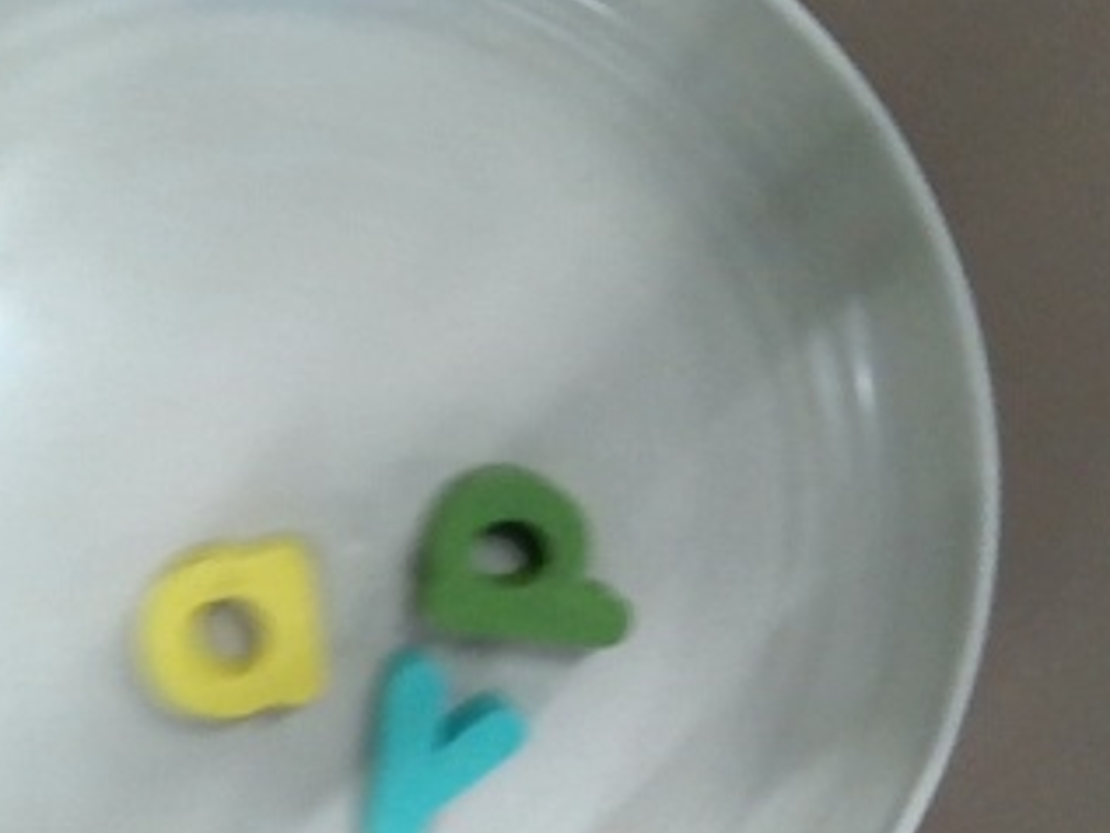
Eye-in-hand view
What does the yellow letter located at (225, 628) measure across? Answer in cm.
Approx. 2.5 cm
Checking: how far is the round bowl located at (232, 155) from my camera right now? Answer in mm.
Approx. 182 mm
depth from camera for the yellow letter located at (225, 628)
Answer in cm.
Approx. 19.9 cm
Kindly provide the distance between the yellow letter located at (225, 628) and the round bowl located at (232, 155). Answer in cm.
Approx. 6.7 cm
